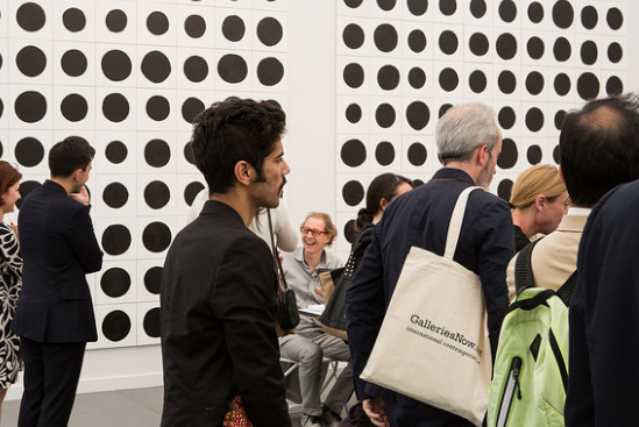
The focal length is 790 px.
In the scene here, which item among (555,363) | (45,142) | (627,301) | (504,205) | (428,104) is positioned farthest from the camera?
(428,104)

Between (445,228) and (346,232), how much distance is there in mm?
4579

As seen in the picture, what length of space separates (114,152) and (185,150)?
57 centimetres

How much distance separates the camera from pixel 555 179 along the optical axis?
3.00 m

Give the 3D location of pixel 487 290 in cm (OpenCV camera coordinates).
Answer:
(48, 22, 228)

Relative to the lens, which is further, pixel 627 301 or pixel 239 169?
pixel 239 169

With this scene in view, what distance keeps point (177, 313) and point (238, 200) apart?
0.33 m

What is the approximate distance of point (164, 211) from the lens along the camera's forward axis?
640cm

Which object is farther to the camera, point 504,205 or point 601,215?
point 504,205

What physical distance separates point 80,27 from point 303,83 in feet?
6.14

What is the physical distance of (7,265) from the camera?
13.8 ft

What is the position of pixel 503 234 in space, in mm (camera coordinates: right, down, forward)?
(533, 61, 2291)

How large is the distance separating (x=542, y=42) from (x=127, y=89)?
4024 mm

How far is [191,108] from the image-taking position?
21.1 feet

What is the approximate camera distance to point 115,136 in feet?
20.5

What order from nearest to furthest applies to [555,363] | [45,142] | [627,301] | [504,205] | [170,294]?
1. [627,301]
2. [555,363]
3. [170,294]
4. [504,205]
5. [45,142]

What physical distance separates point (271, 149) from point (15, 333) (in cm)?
242

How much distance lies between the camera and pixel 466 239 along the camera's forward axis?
2.33m

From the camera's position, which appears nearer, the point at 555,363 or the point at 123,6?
the point at 555,363

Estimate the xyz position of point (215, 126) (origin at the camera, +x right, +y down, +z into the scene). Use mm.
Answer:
(-262, -220, 1990)

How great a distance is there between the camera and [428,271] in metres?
2.31

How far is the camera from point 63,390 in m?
3.86

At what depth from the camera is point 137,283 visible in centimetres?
632
